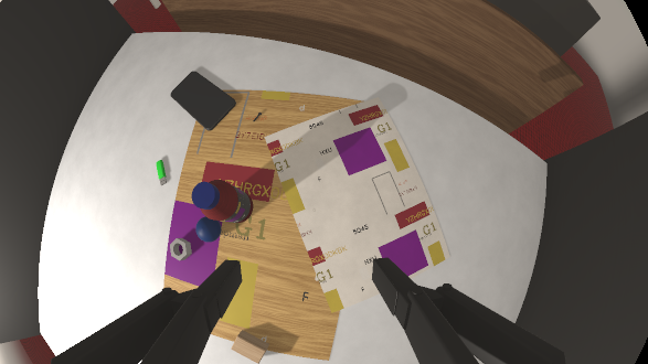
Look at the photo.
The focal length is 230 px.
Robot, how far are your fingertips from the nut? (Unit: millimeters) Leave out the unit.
304
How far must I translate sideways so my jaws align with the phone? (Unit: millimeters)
191 left
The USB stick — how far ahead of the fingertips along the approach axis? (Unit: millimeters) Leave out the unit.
241
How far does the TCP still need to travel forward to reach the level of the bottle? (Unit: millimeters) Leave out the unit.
129
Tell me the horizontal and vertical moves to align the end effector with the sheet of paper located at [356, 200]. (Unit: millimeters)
75 right, then 13 up
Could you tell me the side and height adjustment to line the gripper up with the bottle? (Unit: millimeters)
96 left, then 23 up
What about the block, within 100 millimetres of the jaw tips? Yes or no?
no
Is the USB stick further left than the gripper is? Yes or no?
yes
